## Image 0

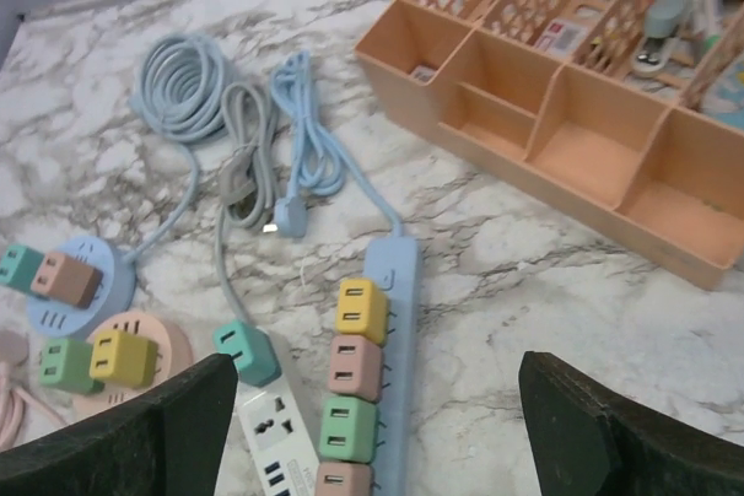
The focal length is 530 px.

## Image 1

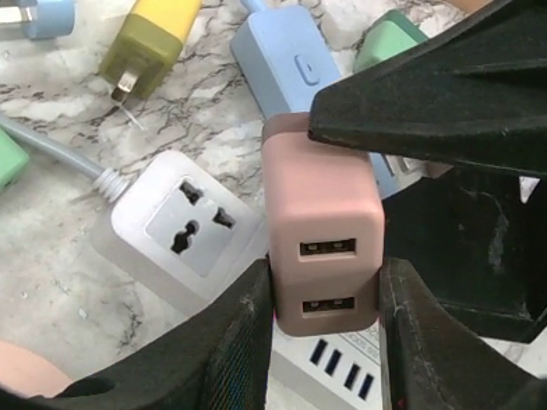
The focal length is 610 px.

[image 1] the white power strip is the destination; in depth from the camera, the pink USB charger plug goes farther
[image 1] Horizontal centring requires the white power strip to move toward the right.
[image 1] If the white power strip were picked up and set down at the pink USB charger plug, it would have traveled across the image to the right.
